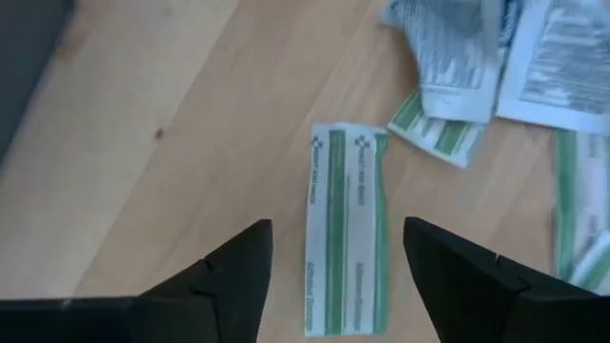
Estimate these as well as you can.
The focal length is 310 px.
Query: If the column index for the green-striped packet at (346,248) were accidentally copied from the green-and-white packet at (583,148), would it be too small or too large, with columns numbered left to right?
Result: Too large
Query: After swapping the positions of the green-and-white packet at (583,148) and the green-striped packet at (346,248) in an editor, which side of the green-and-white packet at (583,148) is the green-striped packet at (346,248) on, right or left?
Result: Right
